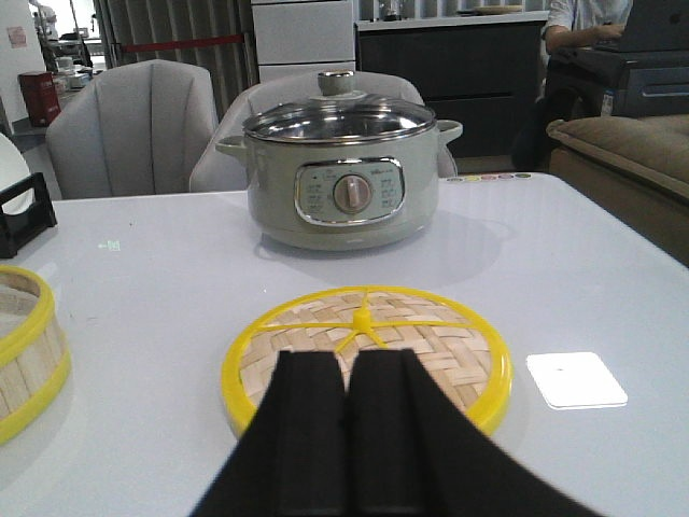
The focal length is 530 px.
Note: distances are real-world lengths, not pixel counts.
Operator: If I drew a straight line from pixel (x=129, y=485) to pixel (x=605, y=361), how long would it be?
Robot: 0.358 metres
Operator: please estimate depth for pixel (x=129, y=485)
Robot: 0.333 metres
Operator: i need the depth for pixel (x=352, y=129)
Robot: 0.602 metres
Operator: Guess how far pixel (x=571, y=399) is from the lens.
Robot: 0.385 metres
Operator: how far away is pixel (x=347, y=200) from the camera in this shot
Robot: 0.566 metres
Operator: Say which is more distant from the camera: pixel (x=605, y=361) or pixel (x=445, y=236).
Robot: Pixel (x=445, y=236)
